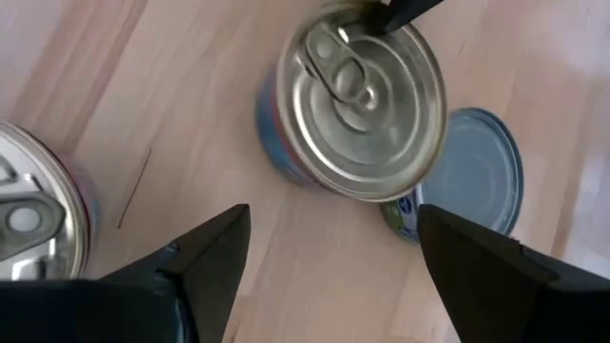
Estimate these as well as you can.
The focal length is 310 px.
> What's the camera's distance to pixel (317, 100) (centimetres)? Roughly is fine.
12 centimetres.
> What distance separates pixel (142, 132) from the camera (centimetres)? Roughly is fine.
14 centimetres.
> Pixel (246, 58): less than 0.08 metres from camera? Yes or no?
No.
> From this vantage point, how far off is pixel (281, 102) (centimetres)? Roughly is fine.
12 centimetres.
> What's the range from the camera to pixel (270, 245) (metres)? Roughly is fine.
0.16 metres.
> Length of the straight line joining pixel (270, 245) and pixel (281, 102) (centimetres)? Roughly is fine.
8 centimetres.
